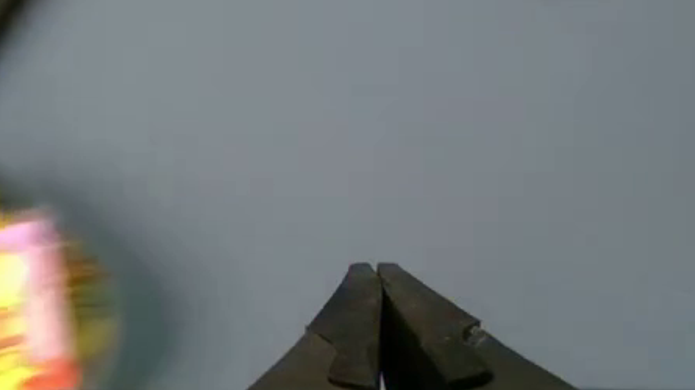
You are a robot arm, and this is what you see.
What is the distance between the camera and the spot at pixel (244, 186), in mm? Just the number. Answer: 241
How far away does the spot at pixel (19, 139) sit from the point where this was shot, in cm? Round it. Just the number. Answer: 27
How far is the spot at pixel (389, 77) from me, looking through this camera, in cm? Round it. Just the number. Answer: 24
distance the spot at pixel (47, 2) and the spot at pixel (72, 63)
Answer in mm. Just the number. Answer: 45
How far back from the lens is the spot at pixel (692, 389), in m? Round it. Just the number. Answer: 0.19
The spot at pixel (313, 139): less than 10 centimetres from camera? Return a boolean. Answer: False
